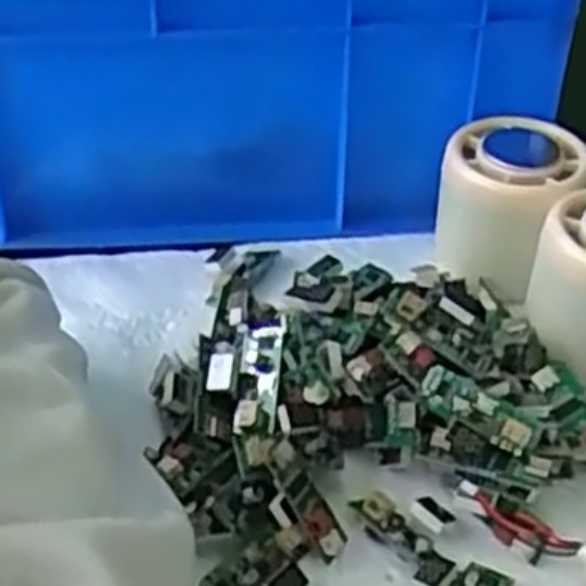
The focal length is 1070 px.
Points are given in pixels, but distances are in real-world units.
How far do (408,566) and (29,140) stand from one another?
236mm

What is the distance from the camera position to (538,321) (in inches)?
15.39

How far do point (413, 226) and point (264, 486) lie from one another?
174 mm

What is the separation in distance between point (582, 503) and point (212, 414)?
125 mm

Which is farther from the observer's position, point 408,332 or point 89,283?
point 89,283

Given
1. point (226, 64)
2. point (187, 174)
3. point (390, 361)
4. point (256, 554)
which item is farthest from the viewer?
point (187, 174)

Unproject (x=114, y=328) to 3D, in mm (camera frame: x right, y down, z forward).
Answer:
(-69, 14, 414)

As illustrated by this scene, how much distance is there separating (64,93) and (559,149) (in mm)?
197

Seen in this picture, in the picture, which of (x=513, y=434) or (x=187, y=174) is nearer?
(x=513, y=434)

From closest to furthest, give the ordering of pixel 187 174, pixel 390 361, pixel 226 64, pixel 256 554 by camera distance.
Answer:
pixel 256 554 → pixel 390 361 → pixel 226 64 → pixel 187 174

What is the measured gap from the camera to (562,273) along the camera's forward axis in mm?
374

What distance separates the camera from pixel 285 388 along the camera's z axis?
13.59 inches

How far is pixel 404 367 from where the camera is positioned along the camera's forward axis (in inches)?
14.10

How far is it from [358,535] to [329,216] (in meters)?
0.17

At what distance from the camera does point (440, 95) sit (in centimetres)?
44.3

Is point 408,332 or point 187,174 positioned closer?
point 408,332

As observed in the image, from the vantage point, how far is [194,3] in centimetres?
39.2

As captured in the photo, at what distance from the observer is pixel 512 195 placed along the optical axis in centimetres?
40.0

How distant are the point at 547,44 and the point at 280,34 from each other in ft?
0.34

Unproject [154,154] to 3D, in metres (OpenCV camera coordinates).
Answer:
(-0.059, -0.059, 0.456)

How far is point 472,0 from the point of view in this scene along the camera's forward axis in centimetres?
40.4

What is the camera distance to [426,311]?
365 millimetres

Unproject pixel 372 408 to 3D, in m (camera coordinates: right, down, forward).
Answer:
(0.026, 0.038, 0.357)
